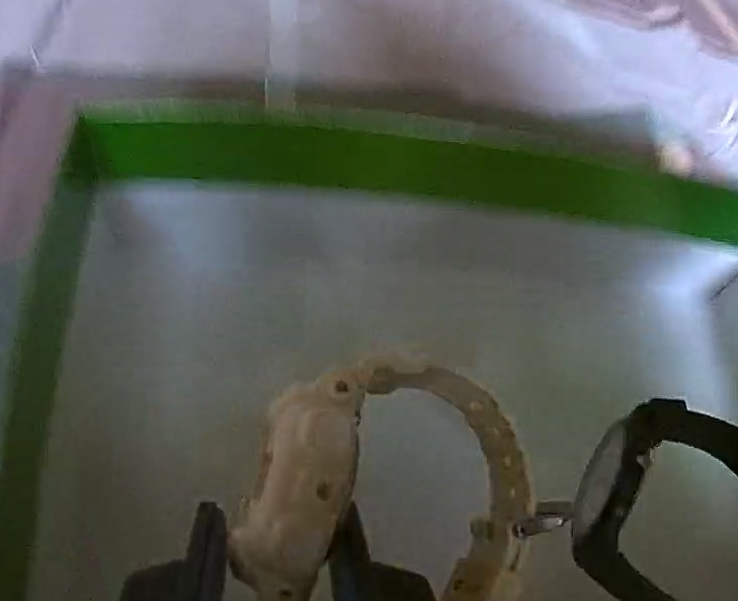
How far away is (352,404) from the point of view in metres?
0.109

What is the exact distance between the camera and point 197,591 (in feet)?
0.271

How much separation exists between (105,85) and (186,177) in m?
0.121

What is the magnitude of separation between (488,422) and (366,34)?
0.254 m

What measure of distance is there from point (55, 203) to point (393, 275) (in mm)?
126

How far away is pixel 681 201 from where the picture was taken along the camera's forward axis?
20.9cm

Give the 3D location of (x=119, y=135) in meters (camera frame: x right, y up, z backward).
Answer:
(-0.072, 0.050, -0.169)

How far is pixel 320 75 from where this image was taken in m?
0.293

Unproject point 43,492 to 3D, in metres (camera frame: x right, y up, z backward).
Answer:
(-0.083, -0.049, -0.139)

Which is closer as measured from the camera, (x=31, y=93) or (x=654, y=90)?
(x=31, y=93)

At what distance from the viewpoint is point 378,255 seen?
0.756 feet

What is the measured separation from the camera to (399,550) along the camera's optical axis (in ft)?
0.609

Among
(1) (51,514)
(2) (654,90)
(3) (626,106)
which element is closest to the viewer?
(1) (51,514)

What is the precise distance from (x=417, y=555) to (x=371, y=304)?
90 mm

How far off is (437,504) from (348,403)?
0.103m

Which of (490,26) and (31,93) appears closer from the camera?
(31,93)

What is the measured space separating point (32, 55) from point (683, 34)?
44.4 cm

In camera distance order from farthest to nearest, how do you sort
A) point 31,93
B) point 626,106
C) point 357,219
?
1. point 626,106
2. point 31,93
3. point 357,219

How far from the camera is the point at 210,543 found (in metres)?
0.095

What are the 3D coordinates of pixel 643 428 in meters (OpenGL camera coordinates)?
(0.064, -0.028, -0.132)

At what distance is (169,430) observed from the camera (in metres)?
0.189

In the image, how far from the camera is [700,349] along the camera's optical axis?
0.253 m

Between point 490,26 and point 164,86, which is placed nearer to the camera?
point 164,86
